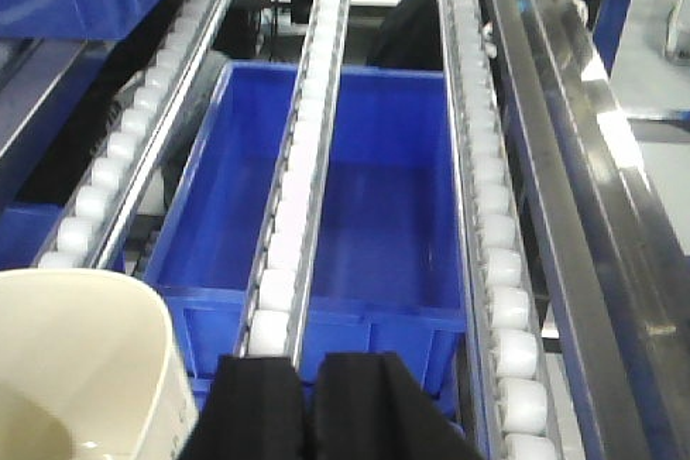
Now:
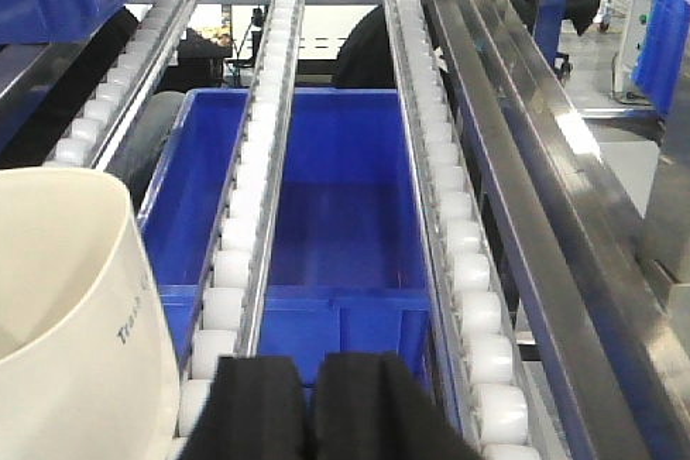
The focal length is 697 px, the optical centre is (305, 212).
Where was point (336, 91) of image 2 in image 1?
[380, 71]
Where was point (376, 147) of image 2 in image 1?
[416, 131]
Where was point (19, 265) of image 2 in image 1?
[53, 348]
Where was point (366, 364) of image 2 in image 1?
on the gripper
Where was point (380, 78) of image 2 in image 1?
[426, 58]
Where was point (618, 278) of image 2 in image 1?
[677, 394]
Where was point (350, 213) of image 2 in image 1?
[385, 198]
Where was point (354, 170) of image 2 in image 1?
[392, 152]
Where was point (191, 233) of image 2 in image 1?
[222, 212]
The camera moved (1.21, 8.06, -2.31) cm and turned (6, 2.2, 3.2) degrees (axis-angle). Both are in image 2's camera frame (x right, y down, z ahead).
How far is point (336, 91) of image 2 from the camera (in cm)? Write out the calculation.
Match in image 1: (380, 71)
Lens distortion: small
With the camera's turn undone = (380, 71) rotated by (-6, -2.2, -3.2) degrees = (346, 143)
Parallax in y = 143 - 91 = 52 px
Pixels from centre = 143 - 212 = -69 px
Depth = (focal length * move down - pixels from centre * move ahead) / parallax = (697 * 8.06 - (-69) * (-2.31)) / 52 = (5617.82 - 159.39) / 52 = 5458.43 / 52 = 105.0 cm
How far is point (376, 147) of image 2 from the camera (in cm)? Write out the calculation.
Match in image 1: (416, 131)
Lens distortion: small
With the camera's turn undone = (416, 131) rotated by (-6, -2.2, -3.2) degrees = (385, 199)
Parallax in y = 199 - 147 = 52 px
Pixels from centre = 199 - 212 = -13 px
Depth = (focal length * move down - pixels from centre * move ahead) / parallax = (697 * 8.06 - (-13) * (-2.31)) / 52 = (5617.82 - 30.03) / 52 = 5587.79 / 52 = 107.5 cm
